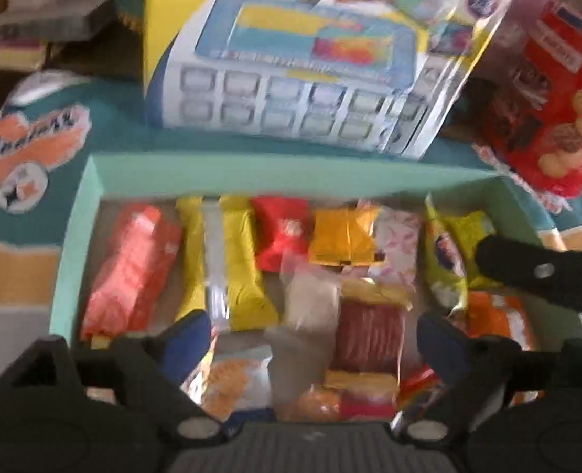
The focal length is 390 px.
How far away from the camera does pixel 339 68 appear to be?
330 mm

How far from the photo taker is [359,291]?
281 millimetres

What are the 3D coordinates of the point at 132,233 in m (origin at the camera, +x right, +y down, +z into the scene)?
(-0.116, -0.002, 0.271)

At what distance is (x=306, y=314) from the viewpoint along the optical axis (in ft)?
0.85

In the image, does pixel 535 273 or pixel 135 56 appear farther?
pixel 135 56

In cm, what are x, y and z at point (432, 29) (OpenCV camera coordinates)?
(12.3, -18.2, 29.2)

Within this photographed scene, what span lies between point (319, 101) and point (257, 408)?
0.28 metres

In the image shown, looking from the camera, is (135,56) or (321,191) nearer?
(321,191)

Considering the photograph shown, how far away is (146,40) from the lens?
295 mm

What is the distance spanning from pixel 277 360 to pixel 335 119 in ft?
0.81

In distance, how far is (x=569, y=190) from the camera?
42.6 centimetres

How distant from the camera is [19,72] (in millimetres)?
388

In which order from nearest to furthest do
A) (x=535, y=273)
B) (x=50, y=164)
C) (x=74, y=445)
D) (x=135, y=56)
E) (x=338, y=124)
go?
1. (x=74, y=445)
2. (x=535, y=273)
3. (x=50, y=164)
4. (x=338, y=124)
5. (x=135, y=56)

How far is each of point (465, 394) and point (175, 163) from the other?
0.858ft

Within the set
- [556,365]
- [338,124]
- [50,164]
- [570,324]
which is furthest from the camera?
[338,124]

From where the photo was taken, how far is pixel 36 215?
28.4 centimetres

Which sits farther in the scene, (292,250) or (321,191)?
(321,191)

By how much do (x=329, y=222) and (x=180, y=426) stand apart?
0.809ft

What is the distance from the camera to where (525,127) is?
41.0 cm

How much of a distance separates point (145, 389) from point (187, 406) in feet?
0.04

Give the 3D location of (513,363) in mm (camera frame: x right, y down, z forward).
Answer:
(53, 31, 80)

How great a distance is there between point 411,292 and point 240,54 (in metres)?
0.25

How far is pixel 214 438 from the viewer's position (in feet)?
0.20
